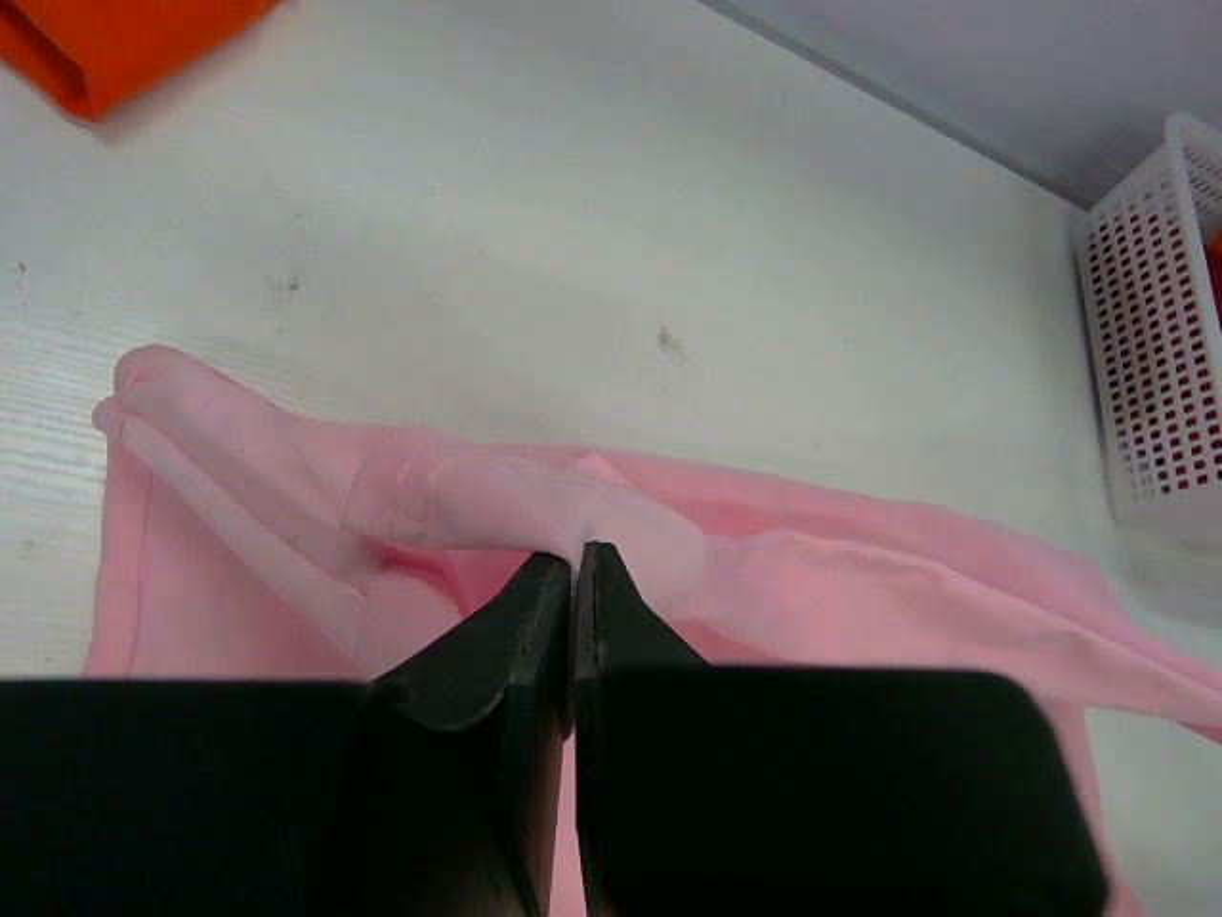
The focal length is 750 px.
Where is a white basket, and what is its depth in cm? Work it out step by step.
Position in the image: (1152, 316)
Opposite edges: (1148, 159), (1148, 530)
Apparent span = 530 - 159 = 371 px
Real span ≈ 28.7 cm
Depth = focal length * real span / apparent span = 750 * 28.7 / 371 = 58.0 cm
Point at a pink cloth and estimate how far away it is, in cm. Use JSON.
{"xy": [281, 545], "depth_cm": 28.9}
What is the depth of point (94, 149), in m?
0.298
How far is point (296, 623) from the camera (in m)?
0.287
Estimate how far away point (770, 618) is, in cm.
38.5
